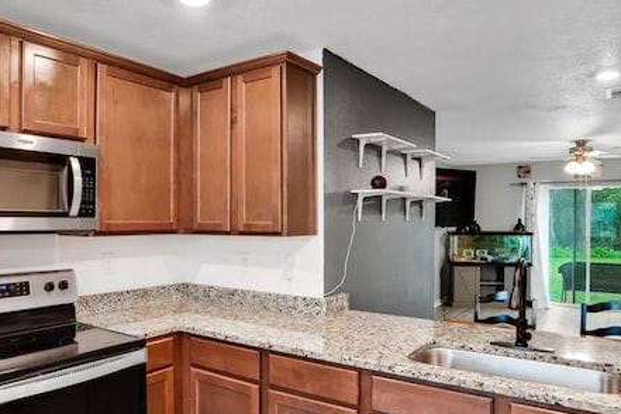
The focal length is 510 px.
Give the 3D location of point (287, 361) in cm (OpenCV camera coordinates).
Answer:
(-10, 68, 224)

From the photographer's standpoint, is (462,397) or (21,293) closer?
(462,397)

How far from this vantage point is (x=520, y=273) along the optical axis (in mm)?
2361

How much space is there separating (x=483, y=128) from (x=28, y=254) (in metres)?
4.36

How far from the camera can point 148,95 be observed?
9.29 feet

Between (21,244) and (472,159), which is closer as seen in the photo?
(21,244)

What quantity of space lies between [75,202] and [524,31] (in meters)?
2.35

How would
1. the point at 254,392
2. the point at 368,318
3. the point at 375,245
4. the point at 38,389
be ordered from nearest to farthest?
the point at 38,389, the point at 254,392, the point at 368,318, the point at 375,245

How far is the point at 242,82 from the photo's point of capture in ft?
9.17

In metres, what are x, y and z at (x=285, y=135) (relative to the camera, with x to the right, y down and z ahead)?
(-0.14, -0.37, 2.65)

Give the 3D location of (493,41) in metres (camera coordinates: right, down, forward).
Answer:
(0.95, -0.87, 2.79)

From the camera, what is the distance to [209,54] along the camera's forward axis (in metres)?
2.87

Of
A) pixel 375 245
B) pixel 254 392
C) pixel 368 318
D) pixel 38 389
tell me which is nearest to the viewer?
pixel 38 389

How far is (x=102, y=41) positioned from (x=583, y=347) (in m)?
2.72

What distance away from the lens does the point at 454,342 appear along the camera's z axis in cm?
232

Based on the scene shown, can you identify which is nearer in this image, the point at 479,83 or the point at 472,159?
the point at 479,83

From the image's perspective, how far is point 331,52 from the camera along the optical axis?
2904 mm

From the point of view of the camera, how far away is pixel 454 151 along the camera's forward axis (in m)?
7.00

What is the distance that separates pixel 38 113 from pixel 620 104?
166 inches

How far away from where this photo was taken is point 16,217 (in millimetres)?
2135

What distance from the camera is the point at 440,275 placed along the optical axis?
8.38m

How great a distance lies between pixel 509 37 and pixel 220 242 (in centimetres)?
203

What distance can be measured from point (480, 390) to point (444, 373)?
129mm
